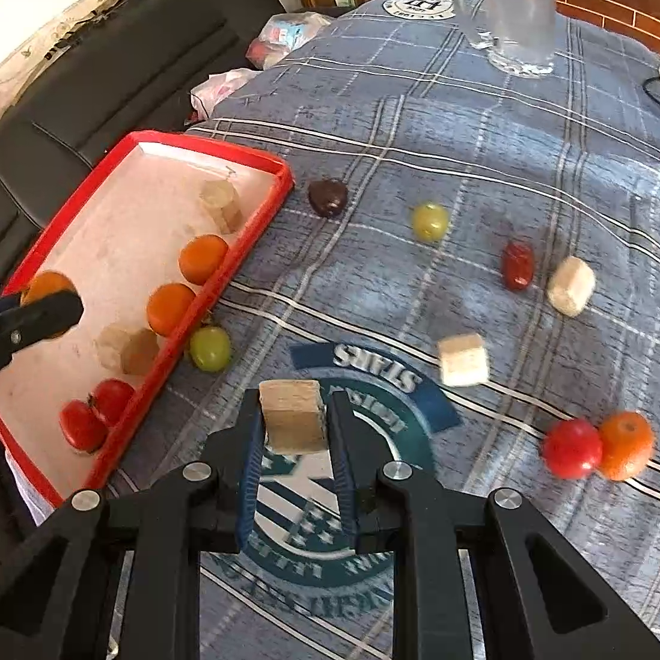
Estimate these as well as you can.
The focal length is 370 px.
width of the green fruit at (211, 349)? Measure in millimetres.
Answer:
26 mm, roughly.
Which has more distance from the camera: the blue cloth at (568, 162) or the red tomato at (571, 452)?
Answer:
The farther one is the blue cloth.
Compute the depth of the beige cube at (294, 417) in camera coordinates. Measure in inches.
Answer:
Looks like 4.3 in.
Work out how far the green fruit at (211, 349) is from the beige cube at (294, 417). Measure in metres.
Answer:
About 0.119 m, straight-line.
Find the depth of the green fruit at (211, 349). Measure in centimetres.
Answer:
Roughly 21.8 cm from the viewpoint.
